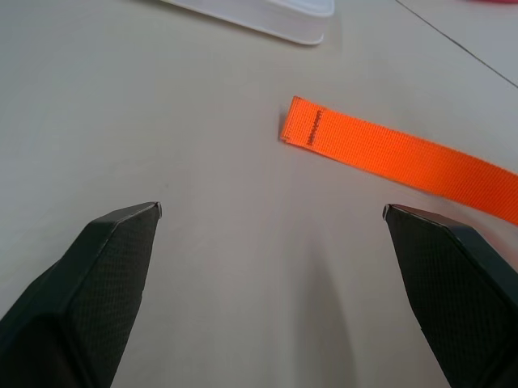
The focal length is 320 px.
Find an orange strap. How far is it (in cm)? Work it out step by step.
Pixel: (423, 165)
Opposite edges: (398, 182), (414, 136)
Size in pixels = sqrt((414 - 398)^2 + (182 - 136)^2) = 49 px
True size: about 2.4 cm
Depth = focal length * true size / size in pixels = 320 * 2.4 / 49 = 15.7 cm
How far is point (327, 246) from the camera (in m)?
0.133
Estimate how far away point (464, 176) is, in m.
0.159
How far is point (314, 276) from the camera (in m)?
0.123
